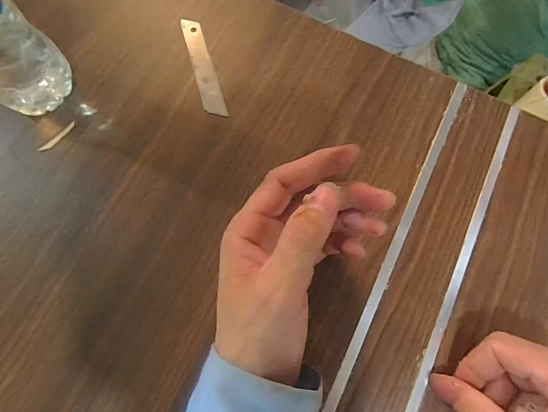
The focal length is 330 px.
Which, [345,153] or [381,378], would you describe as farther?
[381,378]

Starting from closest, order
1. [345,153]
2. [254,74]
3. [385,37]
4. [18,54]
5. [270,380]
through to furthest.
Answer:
[270,380] < [345,153] < [18,54] < [254,74] < [385,37]

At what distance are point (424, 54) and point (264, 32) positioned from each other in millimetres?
1308

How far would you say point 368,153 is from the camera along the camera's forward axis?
0.274 metres

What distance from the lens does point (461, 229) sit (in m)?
0.260

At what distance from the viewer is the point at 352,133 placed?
0.918 ft

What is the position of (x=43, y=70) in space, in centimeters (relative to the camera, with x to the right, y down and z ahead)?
(-17.1, -10.0, 24.7)

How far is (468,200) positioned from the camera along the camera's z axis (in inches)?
10.50

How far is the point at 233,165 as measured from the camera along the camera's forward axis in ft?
0.874

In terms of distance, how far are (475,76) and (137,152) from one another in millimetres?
1362

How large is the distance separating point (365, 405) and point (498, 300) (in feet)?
0.410

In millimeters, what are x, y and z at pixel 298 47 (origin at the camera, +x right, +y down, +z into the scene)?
(22, -146, 307)

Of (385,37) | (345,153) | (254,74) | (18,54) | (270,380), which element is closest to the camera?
(270,380)

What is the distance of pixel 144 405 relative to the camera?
0.219 m

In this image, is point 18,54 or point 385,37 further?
point 385,37

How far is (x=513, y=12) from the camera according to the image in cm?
108.1

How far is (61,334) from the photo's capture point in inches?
9.22

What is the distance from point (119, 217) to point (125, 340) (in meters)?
0.089

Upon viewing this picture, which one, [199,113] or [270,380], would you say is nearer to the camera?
[270,380]

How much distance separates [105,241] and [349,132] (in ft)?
0.694

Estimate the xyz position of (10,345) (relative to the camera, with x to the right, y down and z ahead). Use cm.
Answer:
(-18.2, 9.6, 22.9)

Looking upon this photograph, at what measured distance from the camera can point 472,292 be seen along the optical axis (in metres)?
0.247

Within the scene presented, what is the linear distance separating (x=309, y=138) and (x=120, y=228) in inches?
6.53
